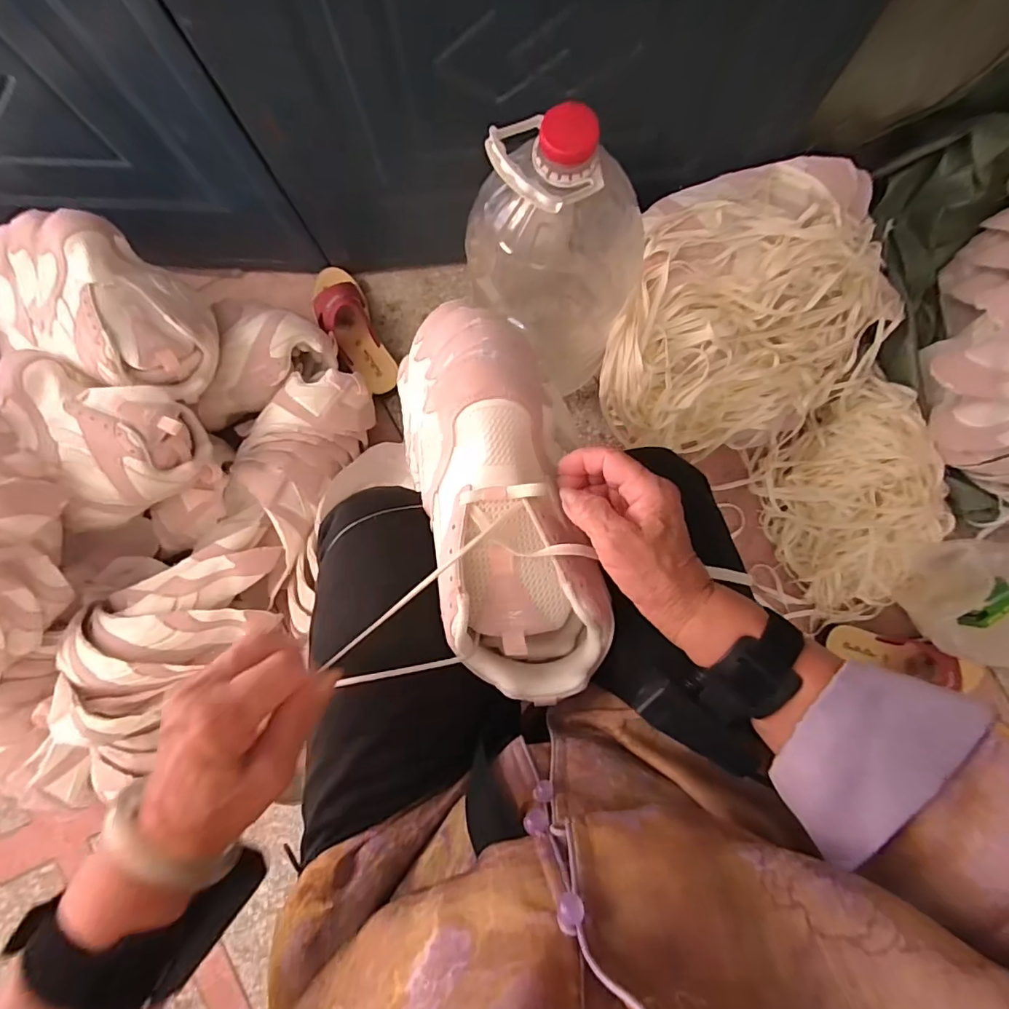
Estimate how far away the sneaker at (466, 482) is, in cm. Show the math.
Edges: (458, 301), (547, 705)
Actual span across the line of sight ≈ 30.8 cm
Span in pixels = √((547 − 458)² + (705 − 301)²) = 414 px
Focal length ≈ 500 px
Depth = focal length × actual span ÷ span in pixels = 500 × 30.8 ÷ 414 = 37.2 cm
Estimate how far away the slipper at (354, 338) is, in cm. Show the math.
Edges: (322, 269), (385, 394)
Actual span across the line of sight ≈ 21.6 cm
Span in pixels = √((385 − 322)² + (394 − 269)²) = 140 px
Depth = focal length × actual span ÷ span in pixels = 500 × 21.6 ÷ 140 = 77.1 cm
